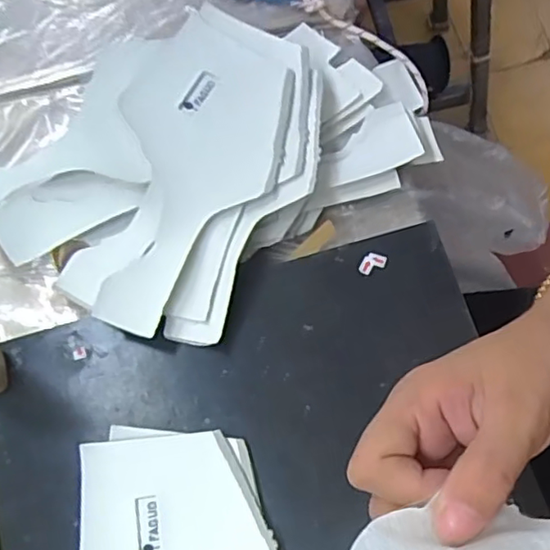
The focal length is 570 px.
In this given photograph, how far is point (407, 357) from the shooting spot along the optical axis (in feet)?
1.114

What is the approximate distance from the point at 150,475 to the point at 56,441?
0.061m

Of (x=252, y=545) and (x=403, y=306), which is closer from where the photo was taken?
(x=252, y=545)

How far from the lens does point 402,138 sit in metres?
0.411

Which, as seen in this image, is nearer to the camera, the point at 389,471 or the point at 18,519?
the point at 389,471

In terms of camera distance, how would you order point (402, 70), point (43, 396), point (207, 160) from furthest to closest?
point (402, 70), point (207, 160), point (43, 396)

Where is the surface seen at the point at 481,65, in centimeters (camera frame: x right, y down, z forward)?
(40.0, -38.9, 114.7)

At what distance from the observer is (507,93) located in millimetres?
1301

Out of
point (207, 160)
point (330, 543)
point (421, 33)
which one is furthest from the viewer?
point (421, 33)

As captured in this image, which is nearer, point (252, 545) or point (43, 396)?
point (252, 545)

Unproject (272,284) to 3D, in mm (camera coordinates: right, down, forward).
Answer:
(1, 8, 375)

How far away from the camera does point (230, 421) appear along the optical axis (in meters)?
0.340

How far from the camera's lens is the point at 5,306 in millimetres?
423

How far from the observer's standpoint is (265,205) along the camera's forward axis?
15.10 inches

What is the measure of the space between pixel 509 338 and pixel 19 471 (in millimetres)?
284

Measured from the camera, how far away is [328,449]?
1.061 feet

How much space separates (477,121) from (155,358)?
1.094m

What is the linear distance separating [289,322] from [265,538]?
13.1 cm

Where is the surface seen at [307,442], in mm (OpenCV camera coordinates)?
(19, 98, 327)

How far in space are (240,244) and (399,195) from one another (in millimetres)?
116

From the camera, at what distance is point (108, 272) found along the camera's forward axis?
14.91 inches

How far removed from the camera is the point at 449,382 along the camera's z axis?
8.14 inches

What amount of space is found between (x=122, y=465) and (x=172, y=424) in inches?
1.37
